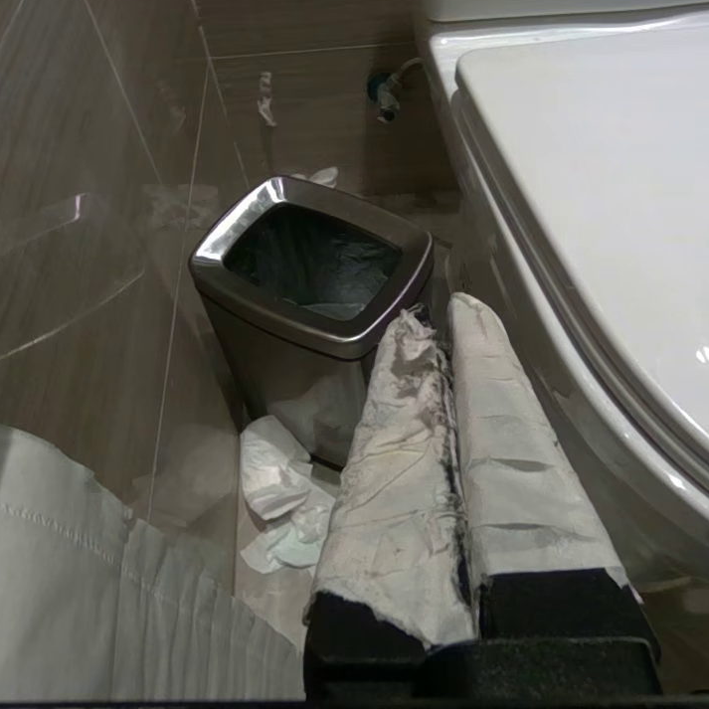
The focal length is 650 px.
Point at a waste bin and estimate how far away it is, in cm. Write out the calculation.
Location: (308, 265)
Opposite edges: (247, 404), (344, 193)
Size in pixels = sqrt((344 - 247)^2 + (404 - 193)^2) = 232 px
Physical size: about 28.1 cm
Depth = focal length * physical size / size in pixels = 650 * 28.1 / 232 = 78.7 cm
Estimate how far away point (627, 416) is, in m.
0.39
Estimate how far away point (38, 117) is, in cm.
39.4
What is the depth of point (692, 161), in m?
0.47
